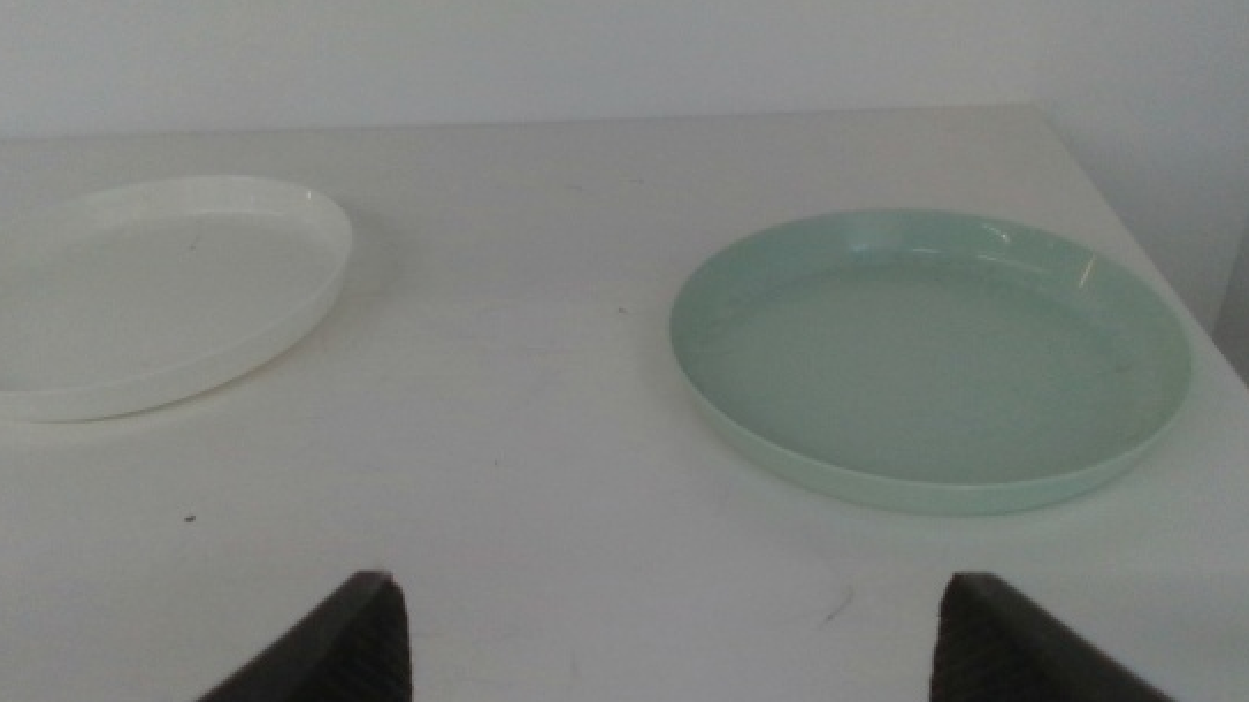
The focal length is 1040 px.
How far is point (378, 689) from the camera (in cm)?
10.3
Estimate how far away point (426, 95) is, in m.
0.611
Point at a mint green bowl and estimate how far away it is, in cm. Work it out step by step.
Location: (930, 357)
Edge pixels: (673, 346), (1189, 377)
Size in pixels = √((1189 − 673)² + (377 − 346)²) = 517 px
Real size ≈ 18.4 cm
Depth = focal length × real size / size in pixels = 1040 × 18.4 / 517 = 37.0 cm
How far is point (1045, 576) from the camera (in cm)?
31.2
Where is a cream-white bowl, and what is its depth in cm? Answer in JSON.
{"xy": [125, 295], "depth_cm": 47.1}
